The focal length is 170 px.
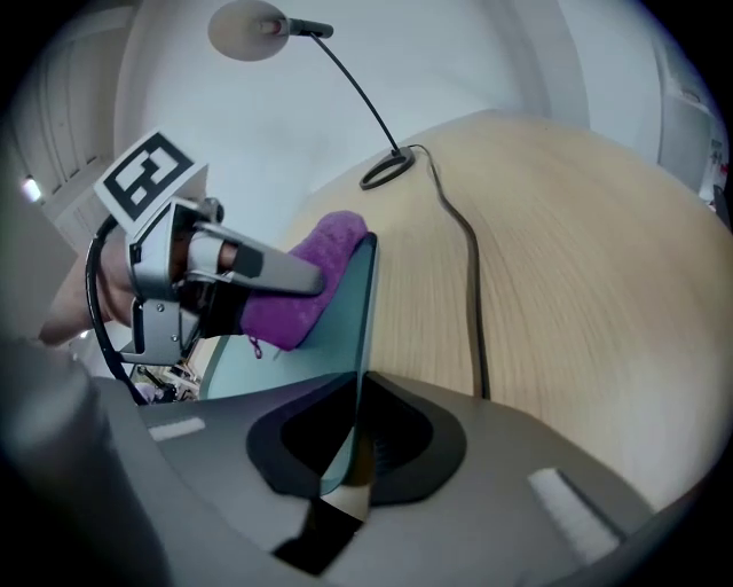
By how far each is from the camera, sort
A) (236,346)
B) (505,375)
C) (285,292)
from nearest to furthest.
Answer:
(505,375) → (285,292) → (236,346)

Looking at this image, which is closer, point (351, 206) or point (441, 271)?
point (441, 271)

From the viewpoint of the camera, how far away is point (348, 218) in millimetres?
168

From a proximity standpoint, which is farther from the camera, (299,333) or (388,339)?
(299,333)

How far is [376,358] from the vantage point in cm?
11.1

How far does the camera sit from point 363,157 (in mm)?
689

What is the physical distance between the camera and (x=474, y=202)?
0.142 metres

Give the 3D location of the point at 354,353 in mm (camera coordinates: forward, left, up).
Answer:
(132, 10, -50)

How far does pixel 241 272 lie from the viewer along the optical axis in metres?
0.101

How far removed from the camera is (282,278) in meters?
0.119

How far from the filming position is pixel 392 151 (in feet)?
1.284

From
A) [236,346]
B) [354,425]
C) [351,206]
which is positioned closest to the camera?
[354,425]

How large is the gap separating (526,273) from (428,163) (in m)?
0.302

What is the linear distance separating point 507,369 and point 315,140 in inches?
38.86

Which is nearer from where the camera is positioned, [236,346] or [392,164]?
[236,346]

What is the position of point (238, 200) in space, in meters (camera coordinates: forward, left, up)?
(0.940, 0.871, 0.616)

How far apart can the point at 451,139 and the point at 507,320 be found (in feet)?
1.516

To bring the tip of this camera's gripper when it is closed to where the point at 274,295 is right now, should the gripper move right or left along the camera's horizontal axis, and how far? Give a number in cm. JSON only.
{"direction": "left", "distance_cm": 6.7}

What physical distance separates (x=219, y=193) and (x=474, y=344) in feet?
5.033

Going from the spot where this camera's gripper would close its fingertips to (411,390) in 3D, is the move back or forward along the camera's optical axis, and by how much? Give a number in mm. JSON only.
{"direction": "back", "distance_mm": 29}

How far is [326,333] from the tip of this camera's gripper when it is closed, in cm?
5.5

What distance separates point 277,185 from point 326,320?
3.449 ft

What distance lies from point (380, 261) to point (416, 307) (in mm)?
70

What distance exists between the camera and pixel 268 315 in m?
0.127

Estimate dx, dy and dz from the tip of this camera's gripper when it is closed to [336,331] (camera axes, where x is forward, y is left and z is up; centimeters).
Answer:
(4.1, 2.0, 1.7)

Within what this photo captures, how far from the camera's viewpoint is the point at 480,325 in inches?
3.25

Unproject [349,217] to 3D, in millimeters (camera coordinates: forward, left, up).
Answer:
(168, 17, 75)
